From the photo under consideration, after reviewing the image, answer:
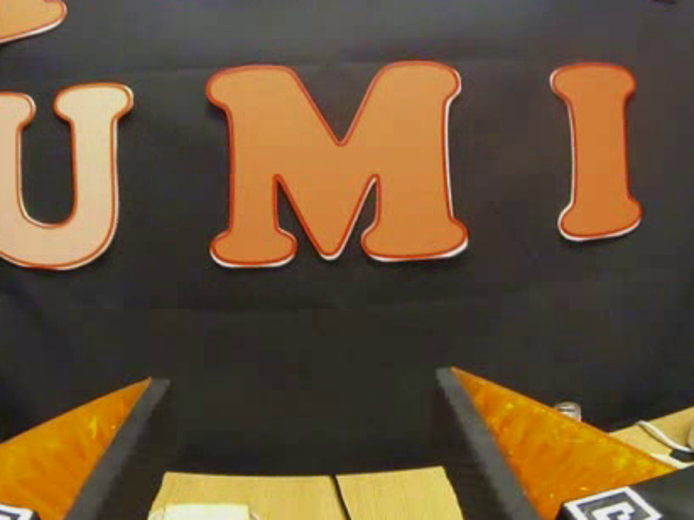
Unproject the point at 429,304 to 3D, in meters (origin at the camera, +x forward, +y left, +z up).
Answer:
(0.768, -0.118, -0.075)

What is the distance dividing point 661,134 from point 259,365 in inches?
29.11

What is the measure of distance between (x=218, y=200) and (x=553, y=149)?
49.6cm

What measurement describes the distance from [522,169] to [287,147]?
342mm

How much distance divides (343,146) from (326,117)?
5.2 cm

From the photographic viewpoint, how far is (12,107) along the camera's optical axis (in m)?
0.68

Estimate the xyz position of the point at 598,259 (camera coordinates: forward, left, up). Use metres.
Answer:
(0.757, -0.378, -0.016)

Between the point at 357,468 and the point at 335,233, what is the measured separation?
42.5 cm

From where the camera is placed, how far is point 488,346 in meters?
0.77

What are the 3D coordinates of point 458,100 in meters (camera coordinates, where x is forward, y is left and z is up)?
(0.738, -0.166, 0.254)

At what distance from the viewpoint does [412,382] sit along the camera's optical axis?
78.3cm

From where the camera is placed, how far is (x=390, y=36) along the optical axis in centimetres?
71.6

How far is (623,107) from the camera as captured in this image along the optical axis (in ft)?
2.44

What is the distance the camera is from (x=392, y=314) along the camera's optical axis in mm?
770

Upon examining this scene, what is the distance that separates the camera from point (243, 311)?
2.520ft

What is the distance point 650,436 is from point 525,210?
47.4 centimetres

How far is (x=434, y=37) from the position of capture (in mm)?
721

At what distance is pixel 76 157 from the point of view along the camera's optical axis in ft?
2.32
